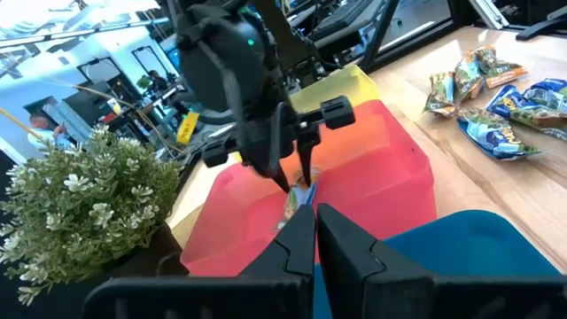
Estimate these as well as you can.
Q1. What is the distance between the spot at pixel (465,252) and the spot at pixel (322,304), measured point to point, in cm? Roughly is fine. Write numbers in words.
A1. Ten centimetres.

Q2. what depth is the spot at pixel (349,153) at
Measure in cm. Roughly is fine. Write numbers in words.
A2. Forty-one centimetres.

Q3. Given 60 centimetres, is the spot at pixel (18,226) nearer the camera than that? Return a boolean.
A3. True

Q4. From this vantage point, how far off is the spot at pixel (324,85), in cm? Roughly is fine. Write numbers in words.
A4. Fifty-nine centimetres.

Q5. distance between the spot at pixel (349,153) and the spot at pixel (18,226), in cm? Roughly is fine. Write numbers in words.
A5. Thirty-nine centimetres.

